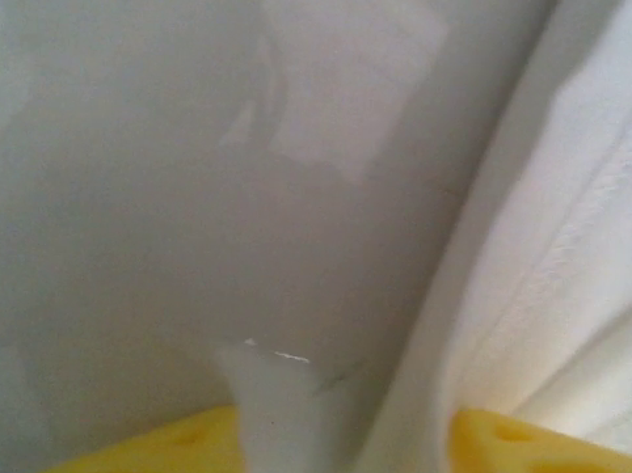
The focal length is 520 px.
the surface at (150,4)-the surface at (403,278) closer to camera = the surface at (150,4)
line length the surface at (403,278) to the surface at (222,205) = 0.032 m
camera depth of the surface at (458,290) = 0.084 m
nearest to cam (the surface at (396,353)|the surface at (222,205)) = the surface at (222,205)
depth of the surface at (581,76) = 0.078 m
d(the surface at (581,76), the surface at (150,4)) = 0.063 m
